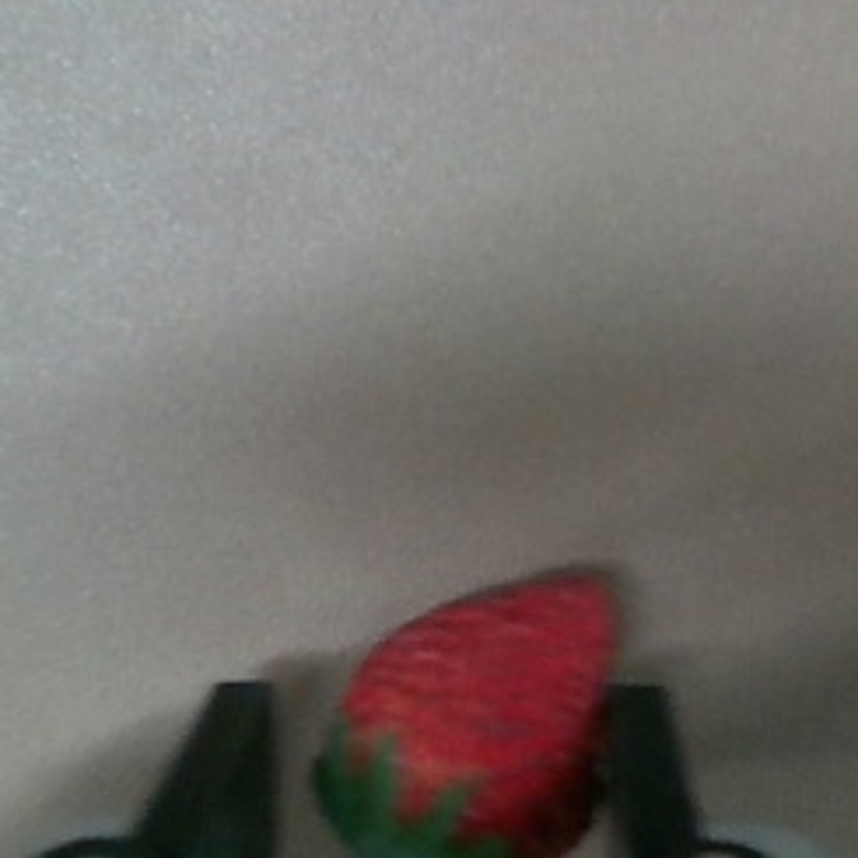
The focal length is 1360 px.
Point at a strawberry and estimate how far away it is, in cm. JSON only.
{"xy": [481, 744], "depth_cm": 14.1}
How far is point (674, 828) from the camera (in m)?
0.126
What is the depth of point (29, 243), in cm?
16.4
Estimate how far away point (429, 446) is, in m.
0.168
